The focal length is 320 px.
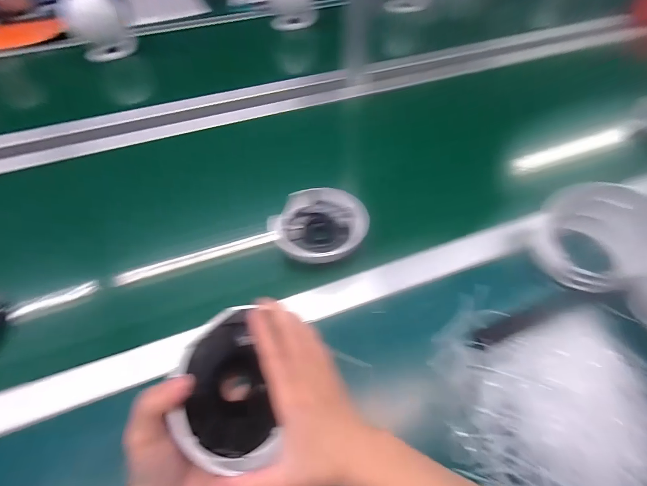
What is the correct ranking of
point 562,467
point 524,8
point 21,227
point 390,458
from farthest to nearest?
point 524,8 → point 21,227 → point 562,467 → point 390,458

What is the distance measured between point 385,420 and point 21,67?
1.489 metres

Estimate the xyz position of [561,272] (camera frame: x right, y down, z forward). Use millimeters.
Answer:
(295, 36, 403)

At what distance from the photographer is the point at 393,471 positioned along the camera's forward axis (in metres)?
0.238

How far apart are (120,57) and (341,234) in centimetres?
80.2

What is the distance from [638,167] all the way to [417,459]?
0.736 metres

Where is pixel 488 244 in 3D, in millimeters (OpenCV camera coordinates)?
(235, 2, 463)

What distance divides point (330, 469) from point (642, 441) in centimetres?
30.5

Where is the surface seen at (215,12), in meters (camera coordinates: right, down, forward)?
(-0.318, -0.679, 0.958)

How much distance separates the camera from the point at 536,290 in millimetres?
394

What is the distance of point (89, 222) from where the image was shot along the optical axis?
4.310 feet

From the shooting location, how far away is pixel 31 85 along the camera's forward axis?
1.133 m

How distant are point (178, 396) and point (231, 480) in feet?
0.215

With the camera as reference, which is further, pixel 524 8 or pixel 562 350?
pixel 524 8

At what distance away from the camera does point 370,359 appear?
36.2 cm

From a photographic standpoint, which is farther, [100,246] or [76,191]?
[100,246]

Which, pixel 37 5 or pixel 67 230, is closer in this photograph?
pixel 37 5

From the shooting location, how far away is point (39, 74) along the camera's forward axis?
1.136m

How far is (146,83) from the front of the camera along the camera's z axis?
2.945ft

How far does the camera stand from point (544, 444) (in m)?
0.303

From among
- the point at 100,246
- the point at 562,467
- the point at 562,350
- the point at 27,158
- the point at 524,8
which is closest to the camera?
the point at 562,467

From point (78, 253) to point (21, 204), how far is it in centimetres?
29.4

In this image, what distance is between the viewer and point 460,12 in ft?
3.815
